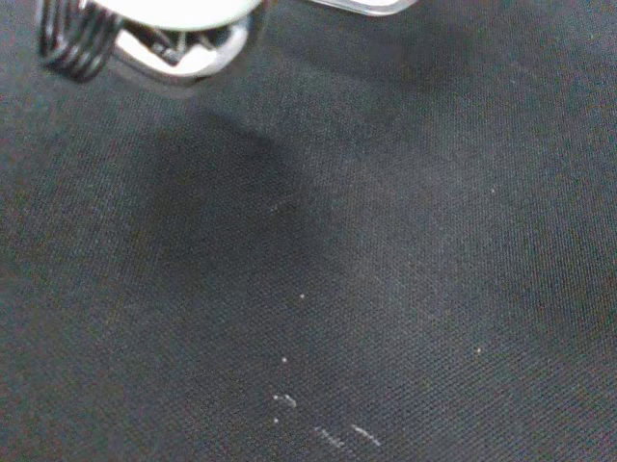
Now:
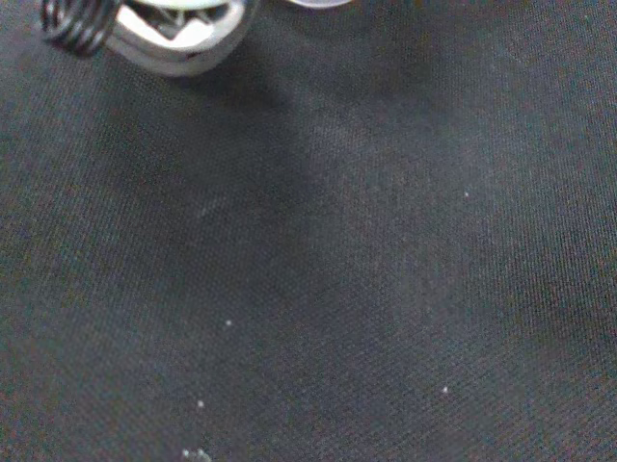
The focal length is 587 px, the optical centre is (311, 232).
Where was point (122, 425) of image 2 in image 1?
[224, 374]
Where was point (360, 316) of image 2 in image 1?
[407, 291]
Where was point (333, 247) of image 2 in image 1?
[382, 235]
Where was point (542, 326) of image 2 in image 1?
[557, 302]
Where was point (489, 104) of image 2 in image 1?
[510, 114]
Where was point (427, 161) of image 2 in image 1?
[459, 163]
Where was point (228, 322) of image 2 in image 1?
[301, 295]
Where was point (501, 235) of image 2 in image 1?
[522, 226]
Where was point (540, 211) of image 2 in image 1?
[554, 206]
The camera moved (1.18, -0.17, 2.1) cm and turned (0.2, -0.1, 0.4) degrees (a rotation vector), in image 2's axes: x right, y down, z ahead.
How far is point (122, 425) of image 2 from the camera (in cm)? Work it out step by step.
In image 1: (224, 374)
Lens distortion: small
With the camera's turn undone = (224, 374) rotated by (-0.2, 0.1, -0.4) degrees = (226, 377)
Parallax in x = 226 - 122 = 104 px
Pixels from centre = 226 - 311 = -85 px
Depth = (focal length * move right - pixels from centre * move ahead) / parallax = (587 * 1.18 - (-85) * 2.1) / 104 = (692.66 - (-178.5)) / 104 = 871.16 / 104 = 8.4 cm
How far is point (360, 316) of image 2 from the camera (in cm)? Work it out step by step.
In image 1: (407, 291)
Lens distortion: small
With the camera's turn undone = (407, 291) rotated by (-0.2, 0.1, -0.4) degrees = (409, 292)
Parallax in x = 409 - 360 = 49 px
Pixels from centre = 409 - 311 = 98 px
Depth = (focal length * move right - pixels from centre * move ahead) / parallax = (587 * 1.18 - 98 * 2.1) / 49 = (692.66 - 205.8) / 49 = 486.86 / 49 = 9.9 cm
